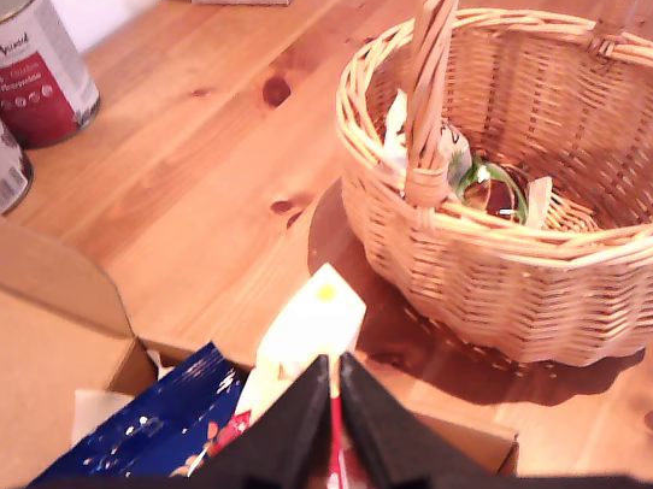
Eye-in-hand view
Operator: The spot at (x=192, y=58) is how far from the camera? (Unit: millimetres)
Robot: Close to 553 millimetres.
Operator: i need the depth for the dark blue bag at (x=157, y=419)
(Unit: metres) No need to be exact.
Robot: Approximately 0.26 metres.
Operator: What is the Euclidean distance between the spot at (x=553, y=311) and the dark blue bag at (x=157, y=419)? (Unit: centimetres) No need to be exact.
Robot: The distance is about 20 centimetres.
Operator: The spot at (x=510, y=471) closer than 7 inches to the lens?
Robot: no
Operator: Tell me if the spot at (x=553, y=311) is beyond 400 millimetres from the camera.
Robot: no
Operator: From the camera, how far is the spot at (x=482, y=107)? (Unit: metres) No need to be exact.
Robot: Depth: 0.39 metres.
